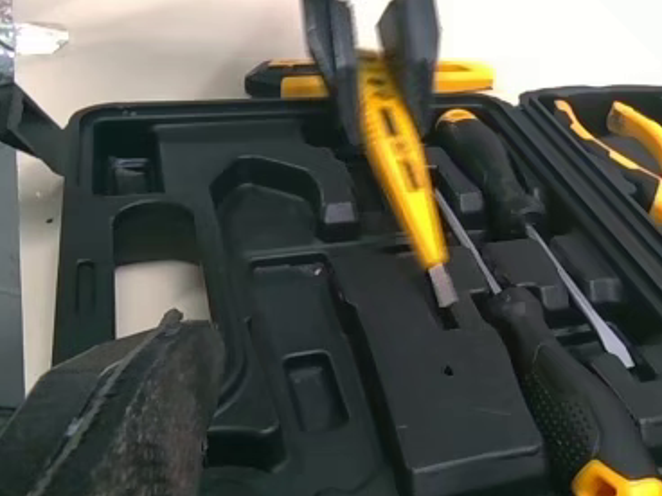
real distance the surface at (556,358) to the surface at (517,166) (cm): 11.6
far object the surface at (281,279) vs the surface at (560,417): surface at (281,279)
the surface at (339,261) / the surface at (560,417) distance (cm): 9.2
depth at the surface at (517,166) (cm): 29.1
